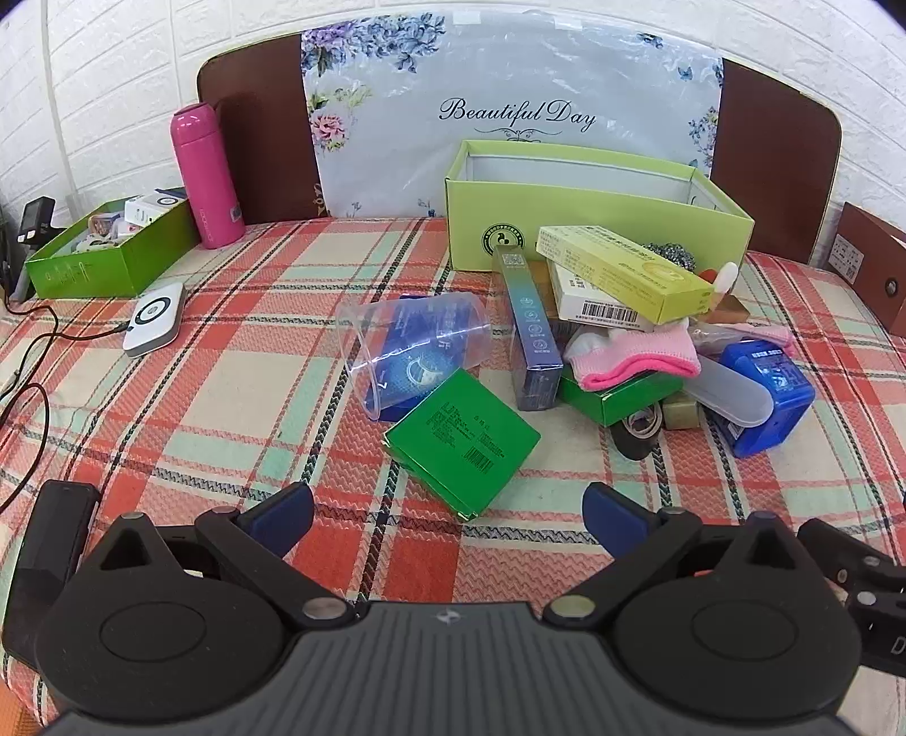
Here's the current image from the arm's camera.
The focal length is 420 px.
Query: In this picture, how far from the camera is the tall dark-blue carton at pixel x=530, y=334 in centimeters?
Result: 25.1 cm.
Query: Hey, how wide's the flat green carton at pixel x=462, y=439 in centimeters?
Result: 6.0 cm.
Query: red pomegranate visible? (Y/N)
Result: N.
